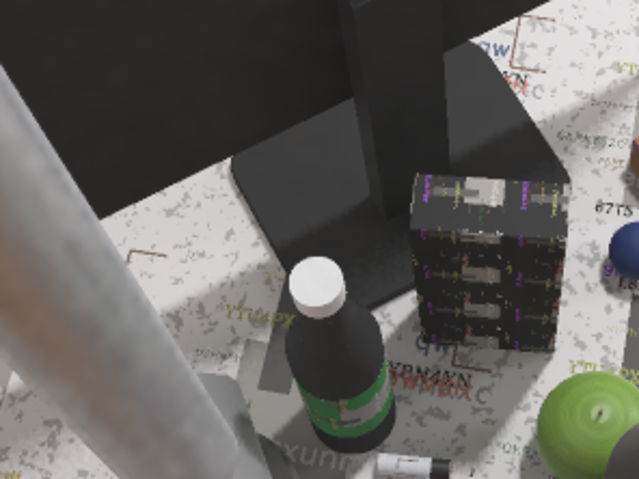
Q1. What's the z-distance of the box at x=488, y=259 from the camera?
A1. 85.9 cm

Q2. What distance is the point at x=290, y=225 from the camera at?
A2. 104.5 cm

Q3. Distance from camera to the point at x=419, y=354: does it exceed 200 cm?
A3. no

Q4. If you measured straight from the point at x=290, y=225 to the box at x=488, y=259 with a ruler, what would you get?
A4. 22.5 cm

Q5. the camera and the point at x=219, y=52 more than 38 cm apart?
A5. yes

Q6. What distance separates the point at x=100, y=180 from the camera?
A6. 87.0 cm

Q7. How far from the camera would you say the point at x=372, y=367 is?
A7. 85.3 cm

